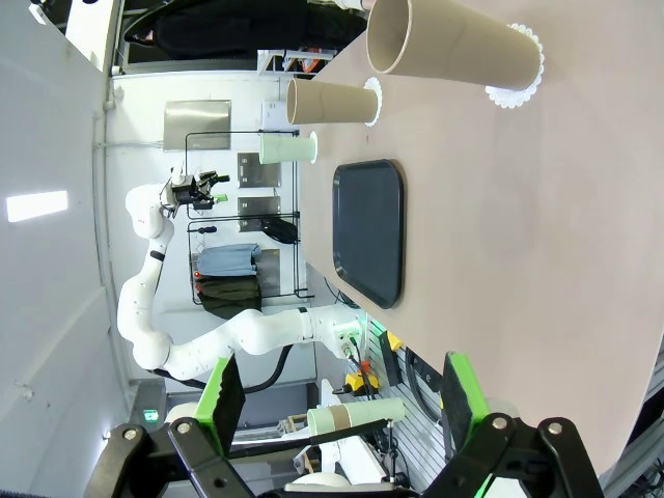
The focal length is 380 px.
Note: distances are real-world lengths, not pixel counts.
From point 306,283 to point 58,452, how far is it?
3537 mm

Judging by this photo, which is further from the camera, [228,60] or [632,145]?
[228,60]

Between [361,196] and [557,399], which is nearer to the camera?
[557,399]

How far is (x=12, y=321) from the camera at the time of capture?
6.251 ft

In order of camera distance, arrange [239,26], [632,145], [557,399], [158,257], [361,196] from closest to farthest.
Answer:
[632,145] < [557,399] < [361,196] < [158,257] < [239,26]

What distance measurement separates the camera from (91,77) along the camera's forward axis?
307.8 cm

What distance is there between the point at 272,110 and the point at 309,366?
3.646 metres

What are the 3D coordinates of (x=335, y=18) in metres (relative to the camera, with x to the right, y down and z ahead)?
(0.010, -1.636, 2.182)

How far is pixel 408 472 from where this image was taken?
0.919 metres

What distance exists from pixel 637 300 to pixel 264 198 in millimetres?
4395

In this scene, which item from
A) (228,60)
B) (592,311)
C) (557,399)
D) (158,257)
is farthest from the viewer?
(228,60)

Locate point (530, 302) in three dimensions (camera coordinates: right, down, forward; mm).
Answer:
(203, 46, 348)

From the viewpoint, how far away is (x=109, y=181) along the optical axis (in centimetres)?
379.9

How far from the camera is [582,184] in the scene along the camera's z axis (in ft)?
0.902

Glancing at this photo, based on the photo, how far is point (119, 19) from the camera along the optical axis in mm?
3291

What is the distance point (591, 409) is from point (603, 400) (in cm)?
1.7

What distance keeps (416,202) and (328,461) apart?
1353 millimetres

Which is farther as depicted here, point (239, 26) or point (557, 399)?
point (239, 26)

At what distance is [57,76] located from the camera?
234.7cm

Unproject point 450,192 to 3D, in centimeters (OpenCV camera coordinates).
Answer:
(15.4, -8.7, 47.2)

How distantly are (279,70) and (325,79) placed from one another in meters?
3.076

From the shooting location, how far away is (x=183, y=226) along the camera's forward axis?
4.218 metres

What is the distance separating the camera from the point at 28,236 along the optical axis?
218.0 centimetres
